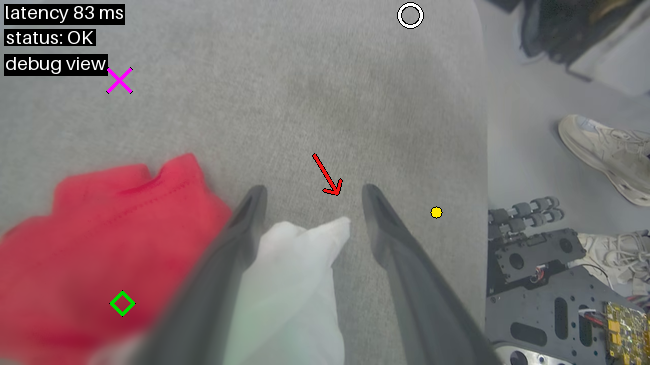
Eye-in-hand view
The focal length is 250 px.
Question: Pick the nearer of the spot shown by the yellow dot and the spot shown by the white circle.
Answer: The spot shown by the yellow dot

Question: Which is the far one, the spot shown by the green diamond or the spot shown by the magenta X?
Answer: The spot shown by the magenta X

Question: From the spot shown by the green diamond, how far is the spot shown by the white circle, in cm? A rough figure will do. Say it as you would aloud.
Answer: Thirty-four centimetres

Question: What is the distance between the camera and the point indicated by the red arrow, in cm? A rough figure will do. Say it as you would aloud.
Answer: Eighteen centimetres

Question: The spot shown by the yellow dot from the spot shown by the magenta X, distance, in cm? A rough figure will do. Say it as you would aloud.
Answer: Twenty-seven centimetres

